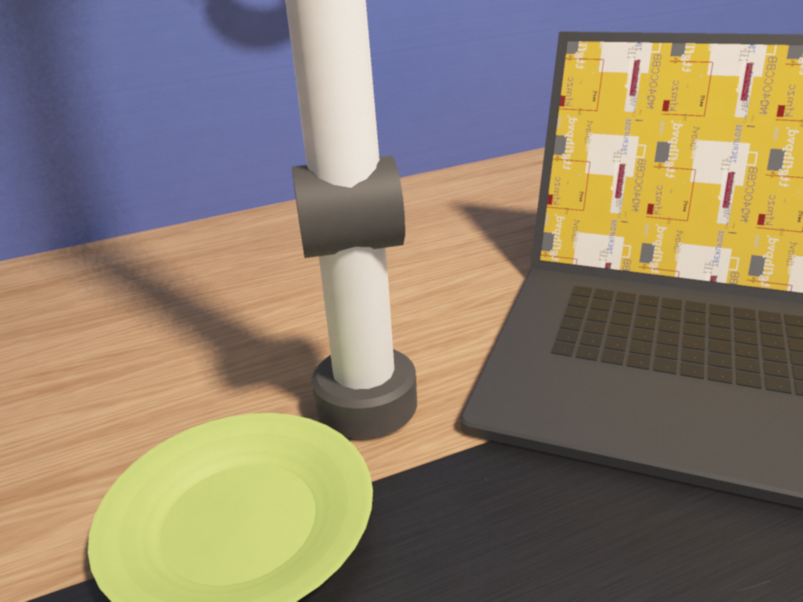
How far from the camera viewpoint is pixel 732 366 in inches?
20.26

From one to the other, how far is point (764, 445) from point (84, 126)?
2.309 ft

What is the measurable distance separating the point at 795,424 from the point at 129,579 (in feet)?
1.386

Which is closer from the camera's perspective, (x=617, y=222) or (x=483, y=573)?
(x=483, y=573)

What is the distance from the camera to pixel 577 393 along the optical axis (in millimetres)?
497

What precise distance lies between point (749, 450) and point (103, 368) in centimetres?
49.1

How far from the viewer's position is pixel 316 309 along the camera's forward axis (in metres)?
0.642

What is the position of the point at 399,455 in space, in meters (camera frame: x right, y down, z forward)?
(-0.001, 0.105, 0.469)

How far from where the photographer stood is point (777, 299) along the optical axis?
59.1 centimetres

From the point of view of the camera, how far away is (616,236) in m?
0.630

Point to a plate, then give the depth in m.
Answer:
(232,513), 0.425 m

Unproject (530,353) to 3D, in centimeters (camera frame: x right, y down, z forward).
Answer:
(10.1, 4.1, 54.1)

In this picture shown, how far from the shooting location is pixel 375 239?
41.8 centimetres

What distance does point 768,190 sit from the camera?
58.2 centimetres

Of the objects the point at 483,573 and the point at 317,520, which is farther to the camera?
the point at 317,520

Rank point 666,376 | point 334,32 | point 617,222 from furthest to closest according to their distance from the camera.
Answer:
point 617,222 → point 666,376 → point 334,32

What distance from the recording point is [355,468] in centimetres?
43.6

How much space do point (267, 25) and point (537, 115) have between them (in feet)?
1.315
